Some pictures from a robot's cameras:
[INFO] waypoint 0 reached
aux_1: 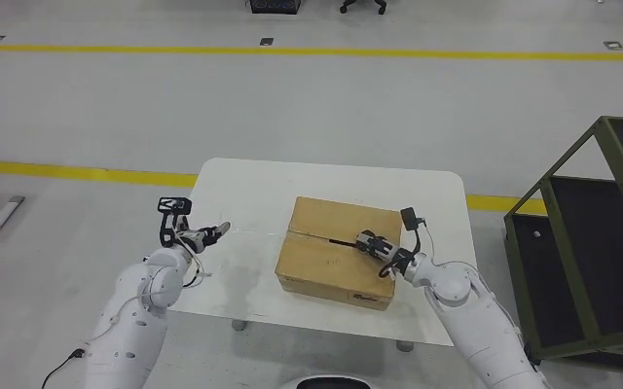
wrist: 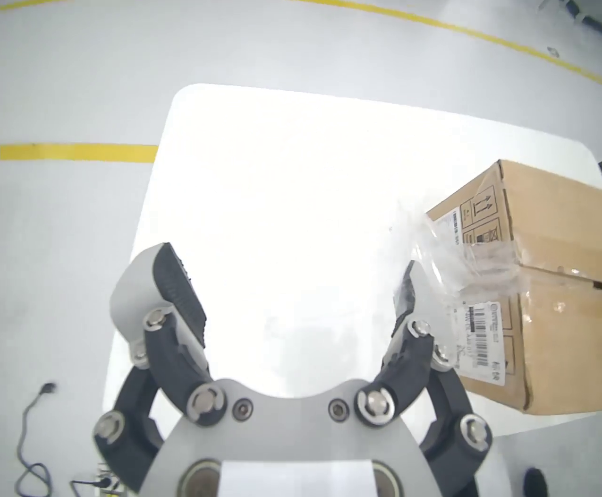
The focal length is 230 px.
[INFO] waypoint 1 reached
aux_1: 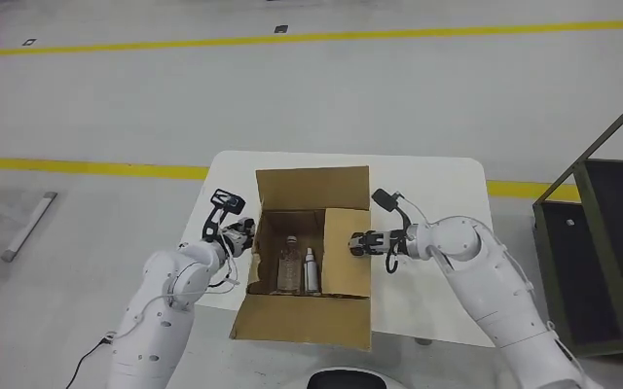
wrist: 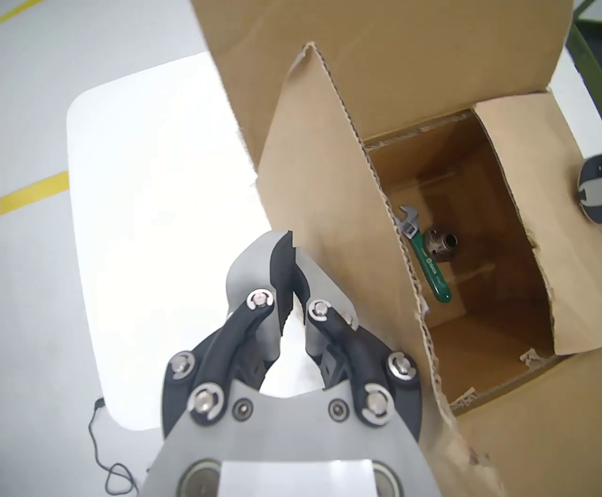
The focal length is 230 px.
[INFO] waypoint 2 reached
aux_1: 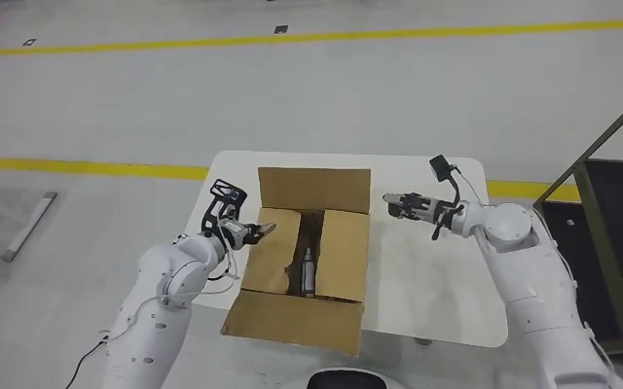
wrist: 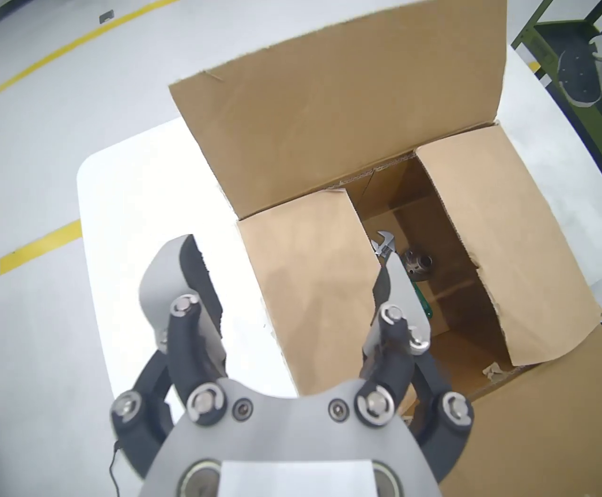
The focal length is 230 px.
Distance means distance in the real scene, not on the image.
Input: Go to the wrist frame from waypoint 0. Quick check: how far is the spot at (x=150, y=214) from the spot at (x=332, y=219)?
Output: 11.1in.
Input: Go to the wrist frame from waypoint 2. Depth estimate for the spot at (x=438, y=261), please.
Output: 14.3in.
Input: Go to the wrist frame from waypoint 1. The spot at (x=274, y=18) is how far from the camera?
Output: 4.9in.
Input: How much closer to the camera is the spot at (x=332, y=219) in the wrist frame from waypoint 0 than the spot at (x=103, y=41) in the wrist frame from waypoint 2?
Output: 39.1in.
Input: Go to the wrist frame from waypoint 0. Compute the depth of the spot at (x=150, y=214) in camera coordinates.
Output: 13.2in.
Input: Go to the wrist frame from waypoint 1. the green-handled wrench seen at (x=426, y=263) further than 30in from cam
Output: No.
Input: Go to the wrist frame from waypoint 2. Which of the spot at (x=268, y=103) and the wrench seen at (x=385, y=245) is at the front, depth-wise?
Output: The spot at (x=268, y=103).
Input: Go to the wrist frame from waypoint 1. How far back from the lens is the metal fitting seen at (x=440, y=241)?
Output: 12.5in.
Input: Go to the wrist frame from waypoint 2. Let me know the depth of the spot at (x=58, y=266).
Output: 41.0in.
